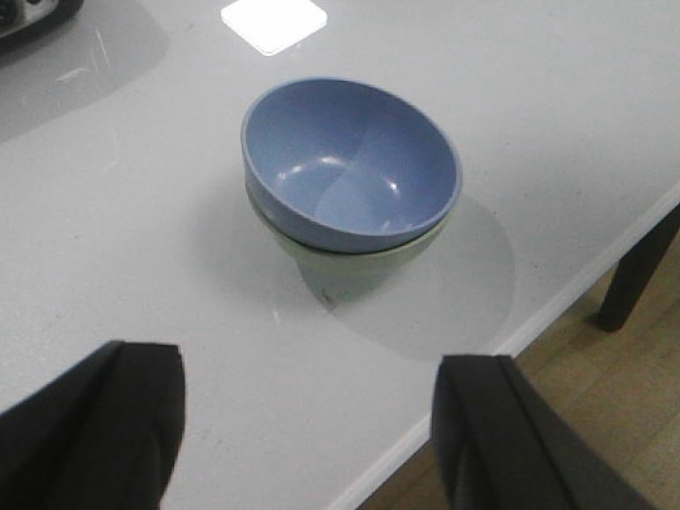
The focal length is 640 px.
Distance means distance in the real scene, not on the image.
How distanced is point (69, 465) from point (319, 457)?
0.281 m

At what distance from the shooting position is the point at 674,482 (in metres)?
1.092

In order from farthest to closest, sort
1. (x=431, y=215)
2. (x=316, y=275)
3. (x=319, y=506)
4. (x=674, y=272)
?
(x=674, y=272)
(x=316, y=275)
(x=431, y=215)
(x=319, y=506)

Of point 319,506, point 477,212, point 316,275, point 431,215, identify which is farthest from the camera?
point 477,212

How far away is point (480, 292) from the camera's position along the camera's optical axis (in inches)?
16.12

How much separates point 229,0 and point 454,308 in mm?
379

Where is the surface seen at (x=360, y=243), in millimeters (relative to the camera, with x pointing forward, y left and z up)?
(345, -11, 6)

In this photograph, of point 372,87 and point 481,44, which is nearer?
point 372,87

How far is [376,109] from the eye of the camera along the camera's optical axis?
0.430 m

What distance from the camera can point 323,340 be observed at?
39.0cm

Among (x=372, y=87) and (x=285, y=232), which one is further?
(x=372, y=87)

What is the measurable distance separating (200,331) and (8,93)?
29.5cm

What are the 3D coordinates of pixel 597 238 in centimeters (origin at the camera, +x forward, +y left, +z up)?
(43.1, -17.0, 1.1)

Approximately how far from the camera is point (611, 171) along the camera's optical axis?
46.6cm

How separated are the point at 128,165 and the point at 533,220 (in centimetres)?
29.8

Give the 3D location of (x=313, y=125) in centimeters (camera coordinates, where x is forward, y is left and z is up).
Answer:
(43.0, 1.8, 8.8)

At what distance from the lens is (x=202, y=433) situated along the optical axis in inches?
14.13

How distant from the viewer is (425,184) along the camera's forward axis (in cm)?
41.6

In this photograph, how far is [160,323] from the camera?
1.310ft

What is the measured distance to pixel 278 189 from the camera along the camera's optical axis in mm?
412

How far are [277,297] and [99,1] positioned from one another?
0.378 meters

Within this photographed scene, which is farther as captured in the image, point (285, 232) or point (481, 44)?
point (481, 44)

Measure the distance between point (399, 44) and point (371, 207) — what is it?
198mm
